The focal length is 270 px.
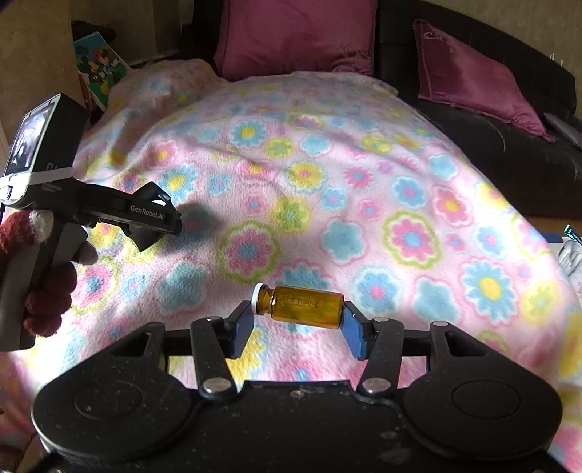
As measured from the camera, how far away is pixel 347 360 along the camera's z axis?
7.16 inches

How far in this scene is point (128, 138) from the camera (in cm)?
41.6

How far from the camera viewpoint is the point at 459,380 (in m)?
0.052

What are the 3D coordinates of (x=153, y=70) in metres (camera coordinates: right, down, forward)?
(-0.446, -0.523, 0.626)

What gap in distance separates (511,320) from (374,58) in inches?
46.00

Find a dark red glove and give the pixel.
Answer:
(47, 291)

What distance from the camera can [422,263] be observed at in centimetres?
25.0

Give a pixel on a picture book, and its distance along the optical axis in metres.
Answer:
[100,66], 0.564 metres

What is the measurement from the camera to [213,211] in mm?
304

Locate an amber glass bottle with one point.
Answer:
[301,308]

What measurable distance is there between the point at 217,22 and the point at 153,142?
2.961ft

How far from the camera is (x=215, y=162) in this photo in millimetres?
345

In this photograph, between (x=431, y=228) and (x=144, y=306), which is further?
(x=431, y=228)

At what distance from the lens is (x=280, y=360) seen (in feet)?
0.601

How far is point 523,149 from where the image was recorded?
63.9 centimetres

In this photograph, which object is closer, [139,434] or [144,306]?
[139,434]

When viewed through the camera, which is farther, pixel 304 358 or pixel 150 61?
pixel 150 61

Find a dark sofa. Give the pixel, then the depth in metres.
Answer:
(509, 146), 0.638 metres

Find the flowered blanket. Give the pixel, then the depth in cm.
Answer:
[363, 204], 31.2 cm

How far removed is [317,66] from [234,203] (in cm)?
80.4

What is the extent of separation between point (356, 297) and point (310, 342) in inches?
2.51

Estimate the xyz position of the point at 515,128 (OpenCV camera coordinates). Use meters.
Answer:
(0.812, -0.420, 0.710)
